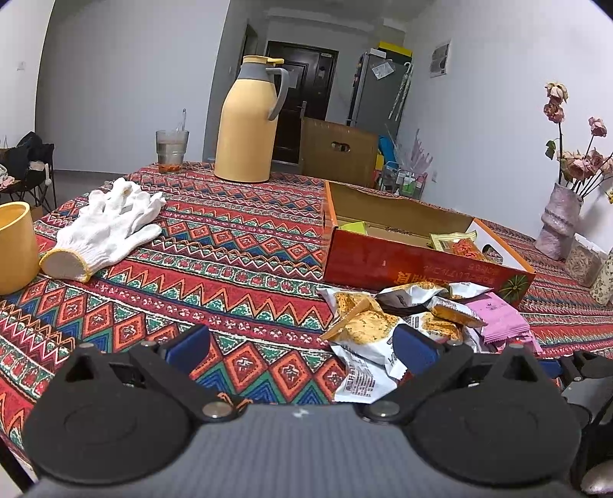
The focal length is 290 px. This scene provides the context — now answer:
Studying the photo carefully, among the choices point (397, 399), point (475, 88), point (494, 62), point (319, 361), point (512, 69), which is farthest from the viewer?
point (475, 88)

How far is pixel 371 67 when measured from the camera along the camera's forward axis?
2583mm

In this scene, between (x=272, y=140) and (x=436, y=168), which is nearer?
(x=272, y=140)

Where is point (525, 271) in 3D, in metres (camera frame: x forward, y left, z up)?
(0.348, -0.348, -0.023)

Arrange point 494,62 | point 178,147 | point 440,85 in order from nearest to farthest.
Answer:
point 178,147 → point 494,62 → point 440,85

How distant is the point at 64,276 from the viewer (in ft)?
0.78

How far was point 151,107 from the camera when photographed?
237.8 cm

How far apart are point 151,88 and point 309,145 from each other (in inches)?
89.01

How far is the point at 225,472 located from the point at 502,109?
69.28 inches

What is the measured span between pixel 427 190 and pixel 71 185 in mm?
3737

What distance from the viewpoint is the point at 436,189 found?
6.209 feet

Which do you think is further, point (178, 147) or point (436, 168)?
point (436, 168)

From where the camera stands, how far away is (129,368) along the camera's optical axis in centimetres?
7.7

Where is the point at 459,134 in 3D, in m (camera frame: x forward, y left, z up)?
(1.602, -1.067, 0.821)

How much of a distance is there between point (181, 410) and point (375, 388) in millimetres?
164

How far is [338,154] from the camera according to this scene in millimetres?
1266

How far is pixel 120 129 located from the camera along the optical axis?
2457mm

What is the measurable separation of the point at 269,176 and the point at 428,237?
411 mm

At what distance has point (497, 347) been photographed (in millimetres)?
251

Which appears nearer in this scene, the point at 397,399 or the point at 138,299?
the point at 397,399

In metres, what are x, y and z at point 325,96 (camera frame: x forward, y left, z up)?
(4.327, -0.387, 2.713)

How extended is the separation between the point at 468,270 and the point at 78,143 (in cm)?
387.5

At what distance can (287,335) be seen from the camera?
0.829 feet
